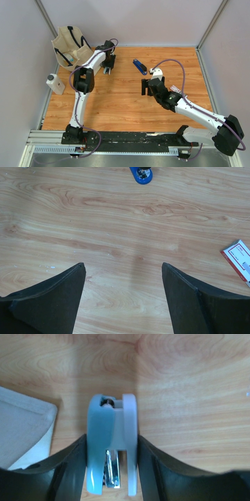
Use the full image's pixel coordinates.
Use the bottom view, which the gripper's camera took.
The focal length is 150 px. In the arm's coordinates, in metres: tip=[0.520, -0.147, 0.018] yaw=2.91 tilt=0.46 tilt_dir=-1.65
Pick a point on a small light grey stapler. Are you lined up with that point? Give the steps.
Small light grey stapler: pixel (111, 428)
Spot straight below the gripper: (112, 436)
Gap right in the picture ≈ 0.001 m
Gap up in the picture ≈ 0.022 m
Picture right, in the arm's axes = (cos(yaw), sin(yaw)) = (cos(2.91), sin(2.91)) = (-0.973, 0.230)
Picture up, in the arm's axes = (-sin(yaw), cos(yaw)) = (-0.230, -0.973)
Move = gap right × picture right + gap up × picture up = 0.001 × (-0.973, 0.230) + 0.022 × (-0.230, -0.973) = (-0.006, -0.021) m
Target = tip + move = (0.520, -0.147) + (-0.006, -0.021) = (0.514, -0.168) m
Length of the move = √((-0.006)² + (-0.021)²) = 0.022 m
Lined up (within 0.02 m)? 0.022 ≥ 0.02, so no
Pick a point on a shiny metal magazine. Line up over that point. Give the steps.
Shiny metal magazine: pixel (112, 471)
Spot straight below the gripper: (112, 436)
Gap right in the picture ≈ 0.003 m
Gap up in the picture ≈ -0.024 m
Picture right, in the arm's axes = (cos(yaw), sin(yaw)) = (cos(2.91), sin(2.91)) = (-0.973, 0.230)
Picture up, in the arm's axes = (-sin(yaw), cos(yaw)) = (-0.230, -0.973)
Move = gap right × picture right + gap up × picture up = 0.003 × (-0.973, 0.230) + (-0.024) × (-0.230, -0.973) = (0.003, 0.024) m
Target = tip + move = (0.520, -0.147) + (0.003, 0.024) = (0.523, -0.123) m
Length of the move = √(0.003² + 0.024²) = 0.024 m
Lined up already (within 0.02 m)? 0.024 ≥ 0.02, so no
